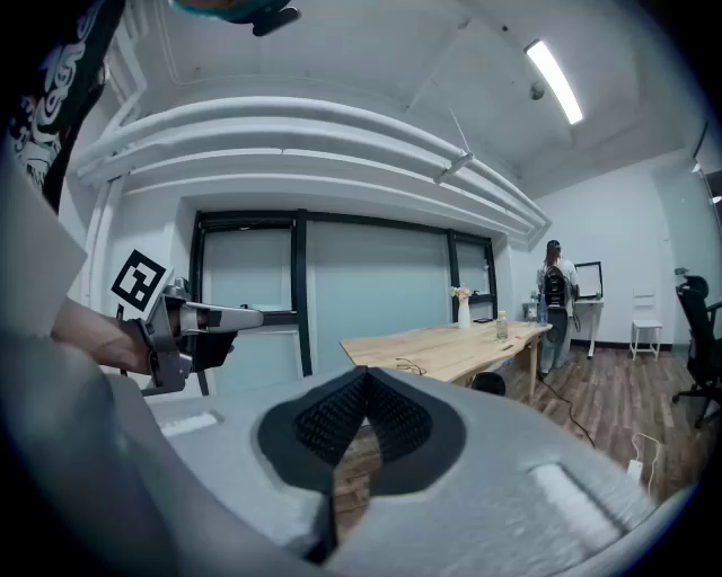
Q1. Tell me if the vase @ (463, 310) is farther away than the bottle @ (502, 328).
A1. yes

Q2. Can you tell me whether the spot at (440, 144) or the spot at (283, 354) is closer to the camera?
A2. the spot at (440, 144)

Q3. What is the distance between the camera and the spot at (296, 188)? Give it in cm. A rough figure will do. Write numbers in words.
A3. one hundred nine centimetres

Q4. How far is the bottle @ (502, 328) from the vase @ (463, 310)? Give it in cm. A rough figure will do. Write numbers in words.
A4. forty-four centimetres

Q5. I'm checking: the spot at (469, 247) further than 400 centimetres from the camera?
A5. no

